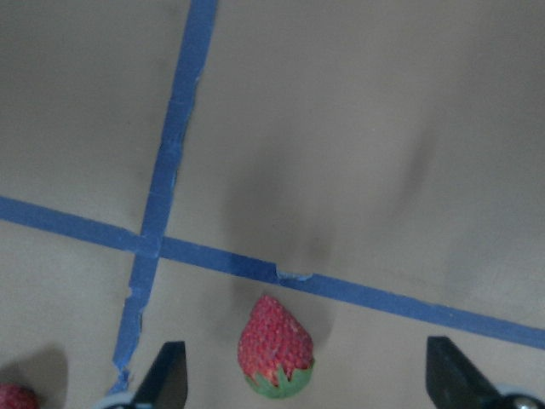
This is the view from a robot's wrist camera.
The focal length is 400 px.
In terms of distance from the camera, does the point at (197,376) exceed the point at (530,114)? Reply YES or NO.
YES.

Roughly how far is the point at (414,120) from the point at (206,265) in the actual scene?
4.1 inches.

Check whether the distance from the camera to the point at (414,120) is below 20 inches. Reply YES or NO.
YES.

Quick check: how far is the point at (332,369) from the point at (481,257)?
3.3 inches.

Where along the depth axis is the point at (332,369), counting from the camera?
7.3 inches.

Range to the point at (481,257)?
6.8 inches.

